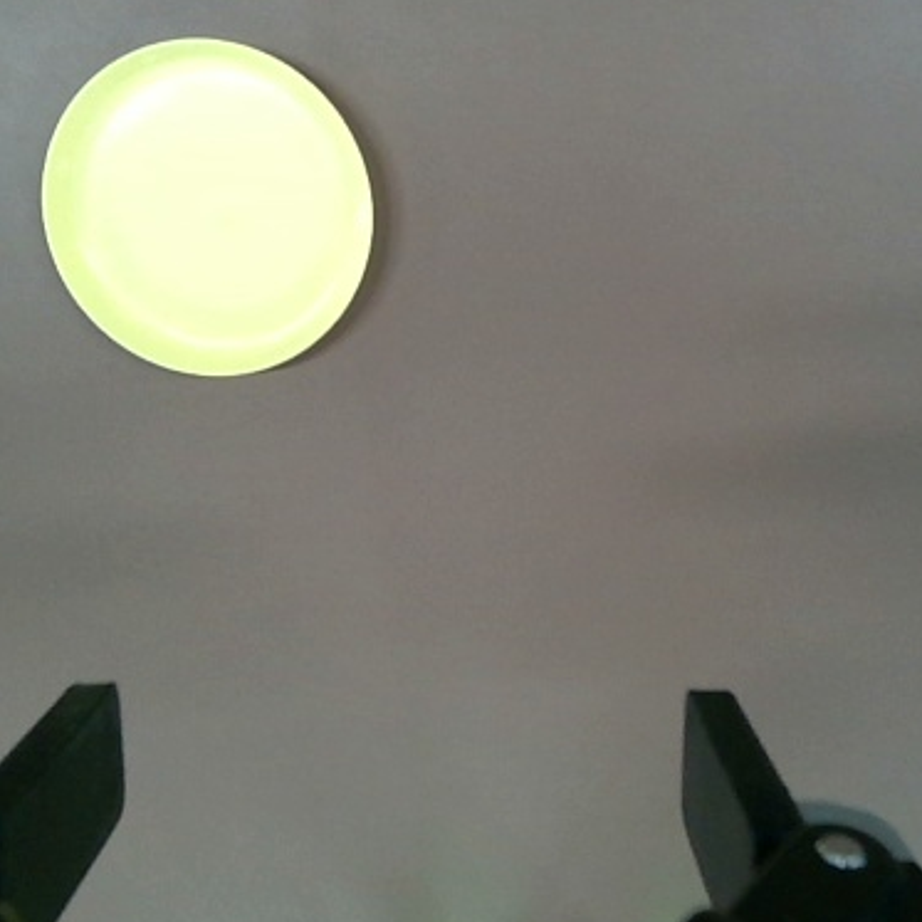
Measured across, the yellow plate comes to 18.7 centimetres.
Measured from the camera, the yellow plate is 54.3 centimetres away.
